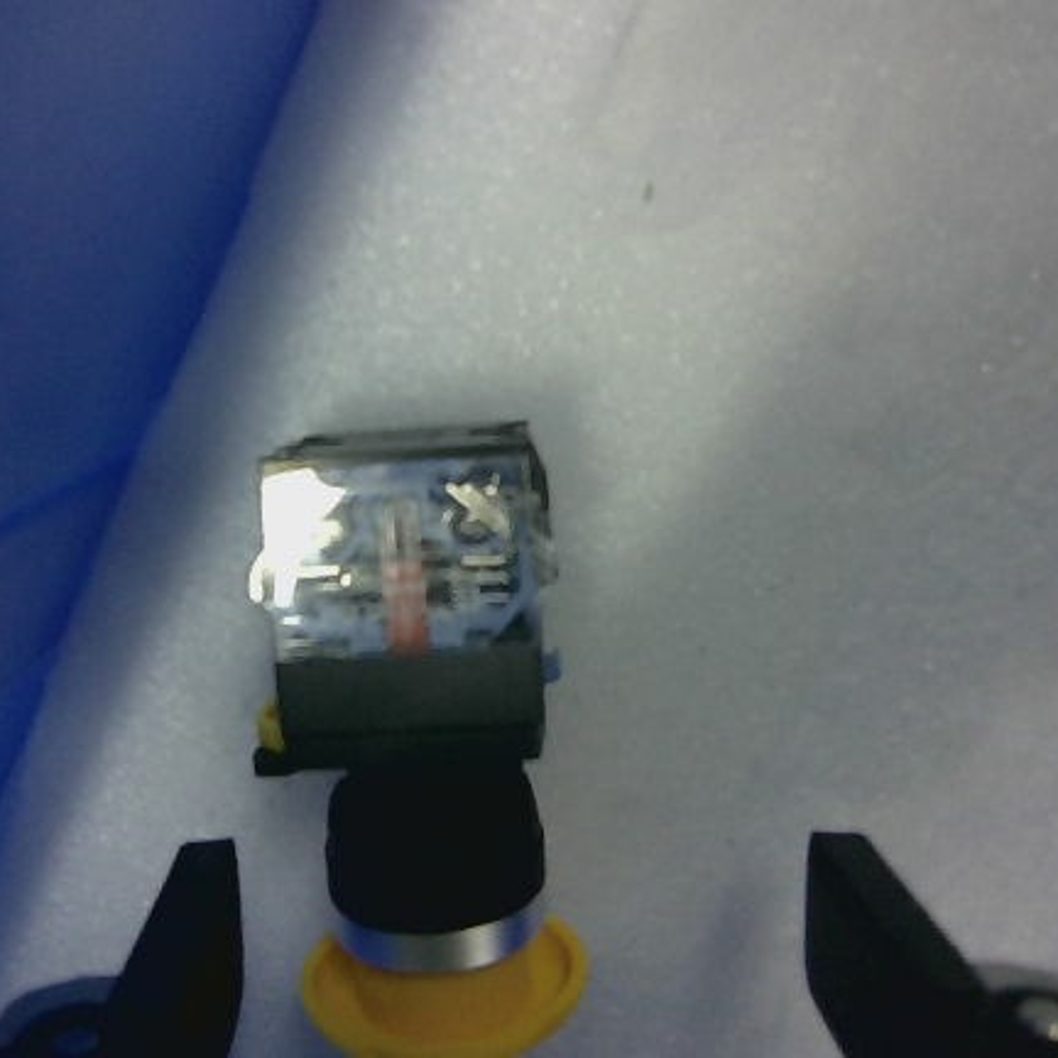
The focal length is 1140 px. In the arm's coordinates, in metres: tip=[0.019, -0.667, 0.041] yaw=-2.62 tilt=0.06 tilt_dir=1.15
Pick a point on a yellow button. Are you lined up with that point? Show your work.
Yellow button: at (451, 1005)
Spot straight below the gripper: (516, 881)
Gap right in the picture ≈ -0.009 m
Gap up in the picture ≈ -0.008 m
Picture right, in the arm's axes = (cos(yaw), sin(yaw)) = (cos(-2.62), sin(-2.62)) = (-0.867, -0.498)
Picture up, in the arm's axes = (-sin(yaw), cos(yaw)) = (0.498, -0.867)
Move = gap right · picture right + gap up · picture up = -0.009 · (-0.867, -0.498) + (-0.008) · (0.498, -0.867) = (0.004, 0.011) m
Goal = tip + move = (0.019, -0.667) + (0.004, 0.011) = (0.023, -0.656) m
Distance to move = √(0.004² + 0.011²) = 0.012 m
Lined up (within 0.02 m)? 0.012 < 0.02, so yes
